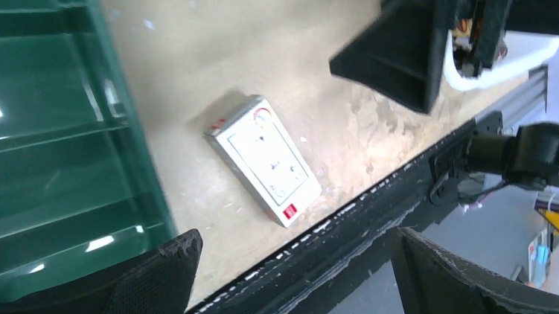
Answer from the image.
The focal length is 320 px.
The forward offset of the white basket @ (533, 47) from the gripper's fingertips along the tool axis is 31.4 centimeters.
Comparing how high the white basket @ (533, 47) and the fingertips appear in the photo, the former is higher.
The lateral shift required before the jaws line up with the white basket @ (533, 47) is 28.1 centimeters right.
